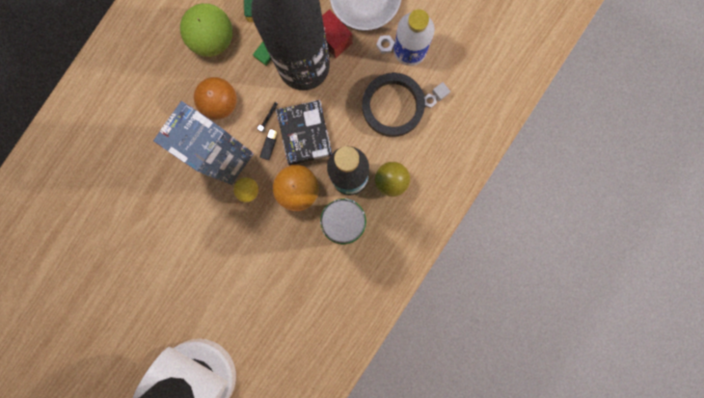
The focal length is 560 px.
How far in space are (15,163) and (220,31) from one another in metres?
0.414

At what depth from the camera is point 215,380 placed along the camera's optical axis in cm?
80.0

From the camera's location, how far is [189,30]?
866 mm

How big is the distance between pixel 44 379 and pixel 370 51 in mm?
760

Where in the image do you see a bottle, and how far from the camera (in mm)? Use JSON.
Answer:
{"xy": [292, 29], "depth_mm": 682}

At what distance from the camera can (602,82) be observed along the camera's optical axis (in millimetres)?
1852

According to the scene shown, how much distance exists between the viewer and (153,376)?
769 mm

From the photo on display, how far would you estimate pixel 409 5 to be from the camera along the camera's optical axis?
938mm

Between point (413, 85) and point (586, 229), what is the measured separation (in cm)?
116.5

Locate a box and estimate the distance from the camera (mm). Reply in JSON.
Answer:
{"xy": [203, 145], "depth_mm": 721}

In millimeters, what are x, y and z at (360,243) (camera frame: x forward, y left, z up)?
(914, -13, -72)

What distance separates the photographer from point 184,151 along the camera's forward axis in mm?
721

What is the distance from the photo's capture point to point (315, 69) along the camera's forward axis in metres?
0.844

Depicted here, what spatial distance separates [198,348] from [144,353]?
4.16 inches

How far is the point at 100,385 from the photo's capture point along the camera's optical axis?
904 millimetres

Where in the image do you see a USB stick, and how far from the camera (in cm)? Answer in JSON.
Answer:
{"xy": [268, 145], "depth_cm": 91.7}

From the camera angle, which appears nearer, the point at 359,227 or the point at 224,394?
the point at 359,227

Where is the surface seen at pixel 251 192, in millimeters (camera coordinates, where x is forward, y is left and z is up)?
(886, 160, 11)

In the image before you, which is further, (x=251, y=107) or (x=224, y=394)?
(x=251, y=107)

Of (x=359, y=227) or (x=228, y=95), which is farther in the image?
(x=228, y=95)
